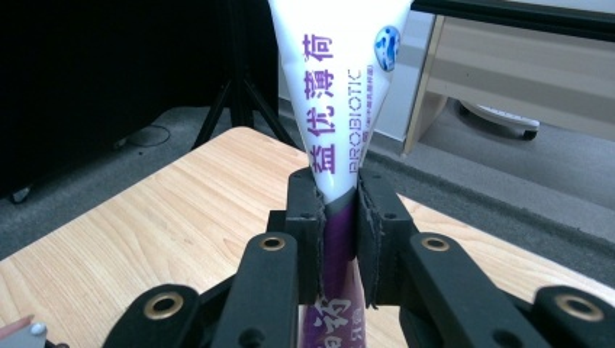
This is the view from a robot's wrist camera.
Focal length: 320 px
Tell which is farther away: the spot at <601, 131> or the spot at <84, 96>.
the spot at <84, 96>
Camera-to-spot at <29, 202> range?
1.24m
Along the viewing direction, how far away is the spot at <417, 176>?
1.33m
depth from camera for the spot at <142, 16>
1.24m
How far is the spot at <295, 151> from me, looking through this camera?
0.47m
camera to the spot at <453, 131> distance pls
1.59m
